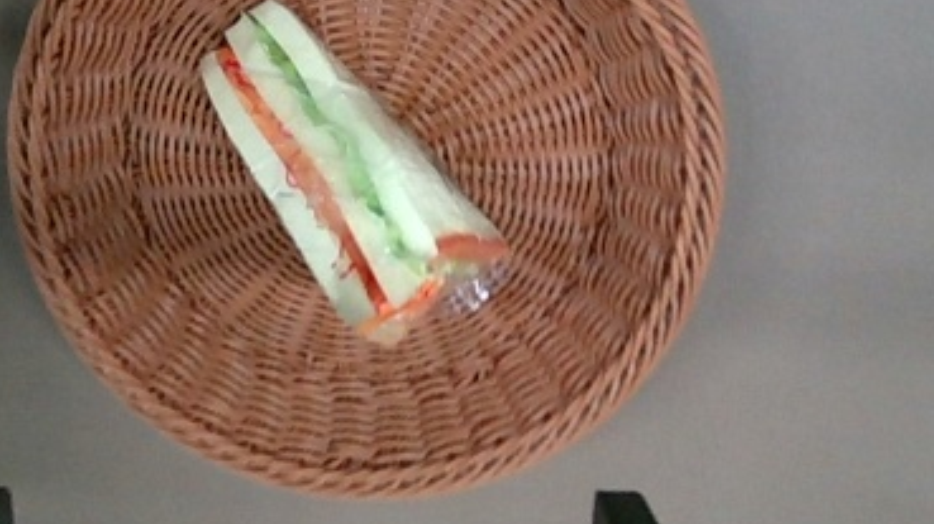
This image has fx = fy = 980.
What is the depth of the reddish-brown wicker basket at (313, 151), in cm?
40.0
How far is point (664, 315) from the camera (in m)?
0.406
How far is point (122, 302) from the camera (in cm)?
44.4
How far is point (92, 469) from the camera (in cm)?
51.7
